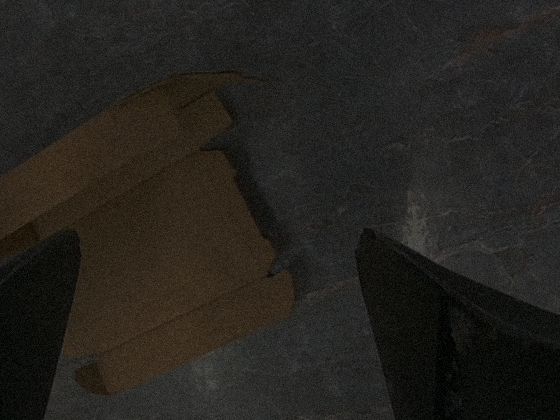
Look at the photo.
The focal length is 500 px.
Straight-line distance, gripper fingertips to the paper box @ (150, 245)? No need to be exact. 16 cm.
